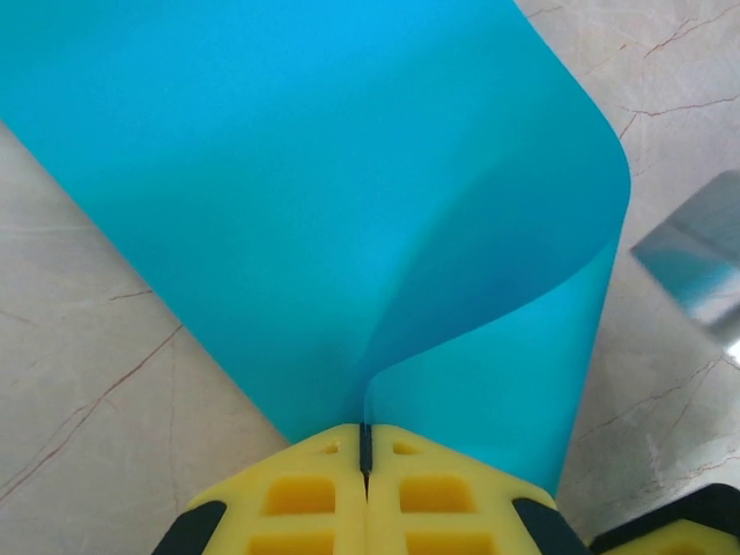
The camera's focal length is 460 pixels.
- If I'm looking through this camera, how far away is the paper @ (289, 208)? Report lengths in centimeters.
= 8.4
- How far does the camera sit from the point at (583, 163)? Report lengths in centimeters.
= 11.4
- How far is the point at (207, 470) from where the picture was taken? Report lengths in centimeters.
= 8.3
- Of the point at (661, 363) and the point at (50, 219), which has the smaller depth?
= point at (50, 219)
- What is the distance between the camera and the point at (326, 451)? Report lengths in centimeters.
= 7.8
- Work out how far the paper @ (289, 208) is from the point at (207, 470). Report lengths in centimeters.
= 5.0
